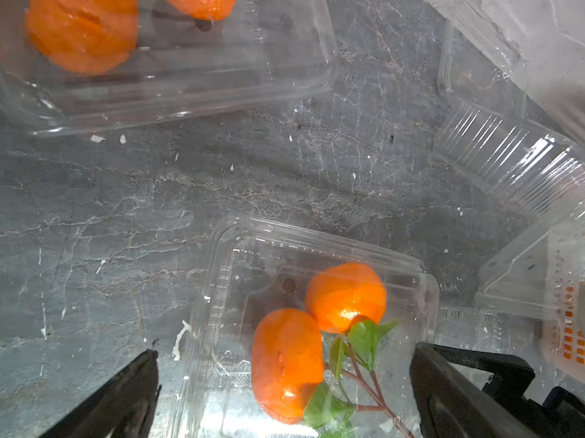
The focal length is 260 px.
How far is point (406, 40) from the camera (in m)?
0.286
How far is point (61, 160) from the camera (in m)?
0.156
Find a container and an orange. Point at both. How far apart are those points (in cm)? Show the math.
Container: pixel (268, 256), depth ≈ 21.0 cm
Orange: pixel (286, 345), depth ≈ 16.3 cm
Offset in the image plane ≈ 4.8 cm
Depth offset = 21.0 - 16.3 = 4.7 cm
Distance = sqrt(offset in the image plane^2 + depth offset^2) = sqrt(4.8^2 + 4.7^2) = 6.7 cm
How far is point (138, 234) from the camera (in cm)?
17.2
